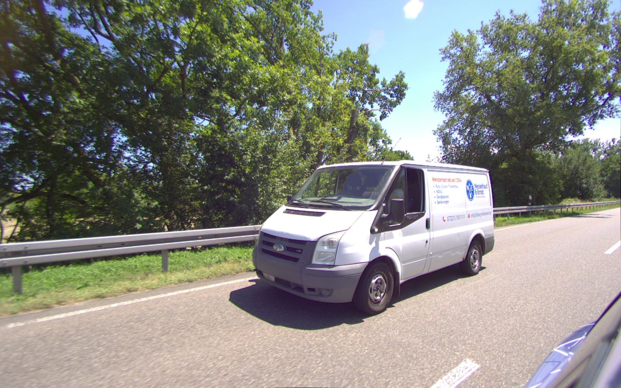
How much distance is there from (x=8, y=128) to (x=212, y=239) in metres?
10.2

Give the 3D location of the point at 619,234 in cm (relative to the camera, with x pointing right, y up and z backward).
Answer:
(1095, -148, -1122)

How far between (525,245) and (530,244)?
1.68ft

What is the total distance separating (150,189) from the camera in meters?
10.4

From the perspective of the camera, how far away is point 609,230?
12.3m

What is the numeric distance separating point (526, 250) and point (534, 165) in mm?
21510

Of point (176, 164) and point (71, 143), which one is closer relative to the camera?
point (71, 143)

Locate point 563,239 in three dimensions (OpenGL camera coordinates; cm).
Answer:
(800, -146, -997)

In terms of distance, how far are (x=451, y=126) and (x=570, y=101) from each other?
11.6m

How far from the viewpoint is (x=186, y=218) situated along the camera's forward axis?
1041 cm

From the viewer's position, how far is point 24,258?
14.9ft

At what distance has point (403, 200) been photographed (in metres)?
5.11

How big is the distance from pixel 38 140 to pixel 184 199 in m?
5.40

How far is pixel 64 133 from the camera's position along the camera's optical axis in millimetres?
9052

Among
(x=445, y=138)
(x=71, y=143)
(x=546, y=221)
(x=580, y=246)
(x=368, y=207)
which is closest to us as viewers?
(x=368, y=207)

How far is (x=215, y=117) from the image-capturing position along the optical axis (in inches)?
409

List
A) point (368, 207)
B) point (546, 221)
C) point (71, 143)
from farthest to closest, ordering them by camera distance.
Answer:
point (546, 221) > point (71, 143) > point (368, 207)

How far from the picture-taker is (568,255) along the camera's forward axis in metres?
7.46

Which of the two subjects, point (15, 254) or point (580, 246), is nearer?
point (15, 254)

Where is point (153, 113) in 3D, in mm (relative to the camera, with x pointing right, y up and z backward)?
(-4115, 1989, -8628)

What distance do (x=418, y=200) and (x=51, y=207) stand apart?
41.4 ft

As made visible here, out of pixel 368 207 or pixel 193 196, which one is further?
pixel 193 196

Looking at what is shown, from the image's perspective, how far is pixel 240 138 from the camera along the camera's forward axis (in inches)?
412
